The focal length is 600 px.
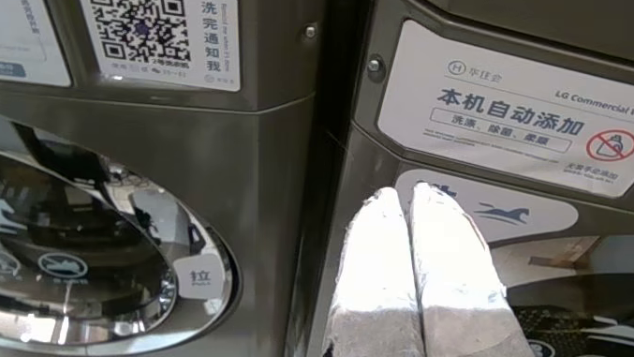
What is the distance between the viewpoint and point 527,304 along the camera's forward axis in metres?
0.604

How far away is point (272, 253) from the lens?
66.9 cm

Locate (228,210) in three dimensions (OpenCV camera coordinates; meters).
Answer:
(-0.083, 0.031, 0.590)

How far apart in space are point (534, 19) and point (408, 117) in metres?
0.115

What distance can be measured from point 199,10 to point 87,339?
60.4cm

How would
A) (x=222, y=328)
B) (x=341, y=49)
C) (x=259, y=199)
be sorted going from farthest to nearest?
1. (x=222, y=328)
2. (x=259, y=199)
3. (x=341, y=49)

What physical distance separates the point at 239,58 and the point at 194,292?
1.229 feet

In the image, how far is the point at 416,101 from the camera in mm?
416

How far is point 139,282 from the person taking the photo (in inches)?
28.92

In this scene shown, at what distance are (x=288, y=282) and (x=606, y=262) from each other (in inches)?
14.95

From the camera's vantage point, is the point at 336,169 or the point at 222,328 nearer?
the point at 336,169

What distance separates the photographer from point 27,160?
0.555 meters

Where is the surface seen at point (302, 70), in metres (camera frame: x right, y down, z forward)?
(-0.009, -0.079, 0.461)

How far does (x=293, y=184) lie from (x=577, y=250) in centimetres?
26.2

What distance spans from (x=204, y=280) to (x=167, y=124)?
0.265 meters

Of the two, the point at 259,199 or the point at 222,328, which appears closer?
the point at 259,199

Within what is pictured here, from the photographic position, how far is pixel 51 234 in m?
0.666

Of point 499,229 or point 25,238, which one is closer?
point 499,229

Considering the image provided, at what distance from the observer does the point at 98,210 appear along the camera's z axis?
0.616 m

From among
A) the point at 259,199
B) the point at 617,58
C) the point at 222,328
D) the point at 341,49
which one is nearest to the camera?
the point at 617,58

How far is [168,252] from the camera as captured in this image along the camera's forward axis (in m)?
0.658

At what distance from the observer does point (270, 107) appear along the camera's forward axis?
18.76 inches

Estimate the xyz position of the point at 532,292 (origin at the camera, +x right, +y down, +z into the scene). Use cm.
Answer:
(21.5, 11.3, 58.4)
